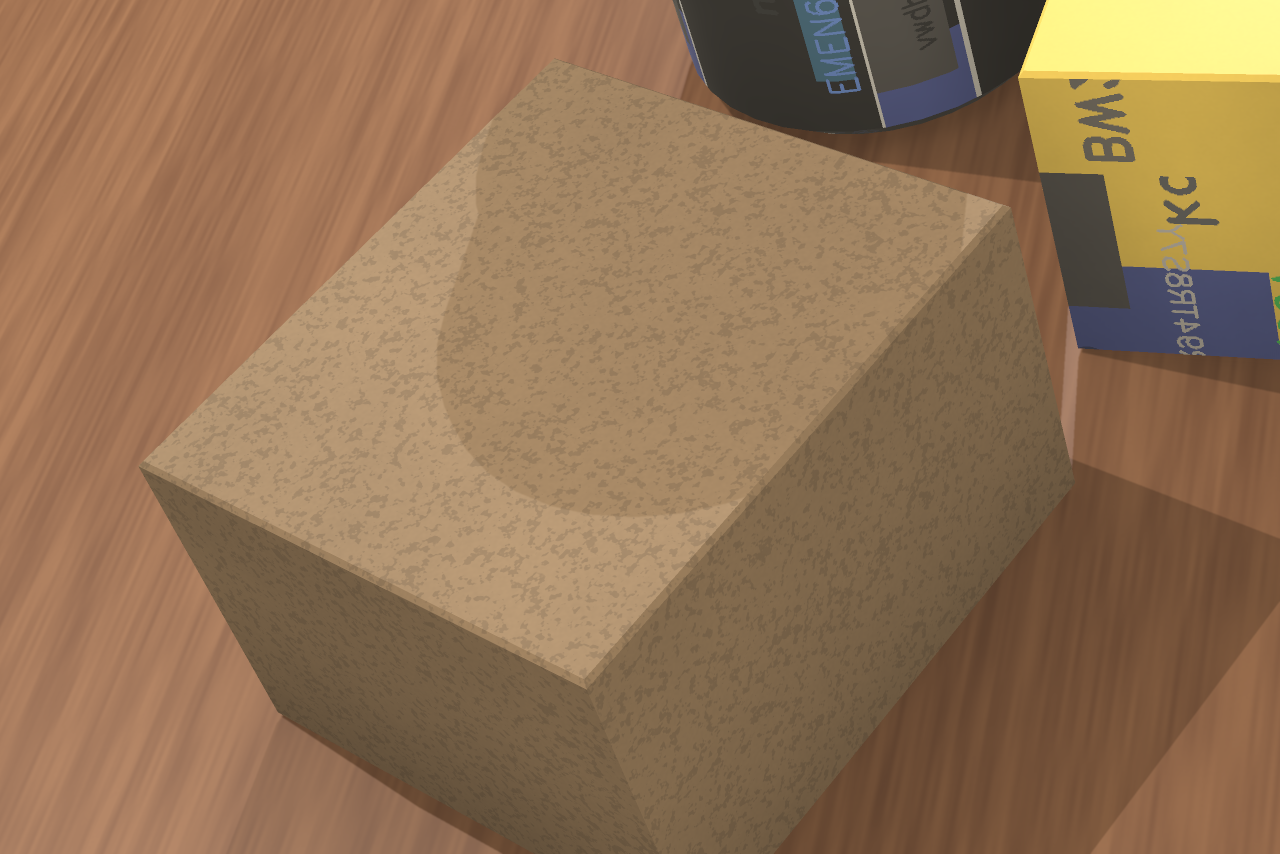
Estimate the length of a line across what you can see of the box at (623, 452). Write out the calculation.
Physical span: about 12.4 cm
Edge pixels: (371, 763), (863, 159)
Span in the image = sqrt((863 - 371)^2 + (763 - 159)^2) = 779 px
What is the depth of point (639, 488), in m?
0.404
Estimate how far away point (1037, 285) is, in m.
0.502
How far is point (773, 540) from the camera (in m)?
0.405
